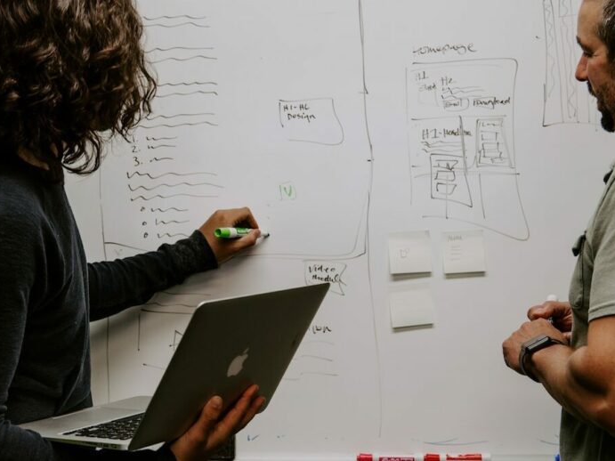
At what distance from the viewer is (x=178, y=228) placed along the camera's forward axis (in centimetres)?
162

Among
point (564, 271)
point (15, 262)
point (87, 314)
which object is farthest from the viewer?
point (564, 271)

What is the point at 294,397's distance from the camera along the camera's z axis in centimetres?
157

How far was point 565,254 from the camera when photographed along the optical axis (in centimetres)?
150

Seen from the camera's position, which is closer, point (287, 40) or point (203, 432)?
point (203, 432)

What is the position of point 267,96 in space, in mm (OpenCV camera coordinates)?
(-91, -305, 1593)

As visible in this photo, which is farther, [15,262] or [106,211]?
[106,211]

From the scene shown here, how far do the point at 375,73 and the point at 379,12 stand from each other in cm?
13

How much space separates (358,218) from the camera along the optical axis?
1.55 meters

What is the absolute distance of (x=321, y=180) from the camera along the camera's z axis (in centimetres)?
157

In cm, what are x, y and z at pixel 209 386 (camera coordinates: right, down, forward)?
(-14, 22, 98)

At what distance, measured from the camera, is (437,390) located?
4.98 ft

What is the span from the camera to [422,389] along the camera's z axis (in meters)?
1.52

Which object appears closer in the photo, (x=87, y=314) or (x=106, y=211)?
(x=87, y=314)

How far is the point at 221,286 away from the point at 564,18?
0.96m

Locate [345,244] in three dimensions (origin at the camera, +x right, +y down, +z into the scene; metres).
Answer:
(0.09, 0.03, 1.56)

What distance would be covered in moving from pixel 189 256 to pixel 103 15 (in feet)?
2.14

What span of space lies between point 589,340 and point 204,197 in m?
0.95

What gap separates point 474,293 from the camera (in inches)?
59.8

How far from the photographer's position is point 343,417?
5.08ft

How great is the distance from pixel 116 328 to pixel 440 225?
0.78m

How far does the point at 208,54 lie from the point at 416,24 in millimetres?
477

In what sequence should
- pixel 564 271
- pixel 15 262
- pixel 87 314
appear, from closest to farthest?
1. pixel 15 262
2. pixel 87 314
3. pixel 564 271
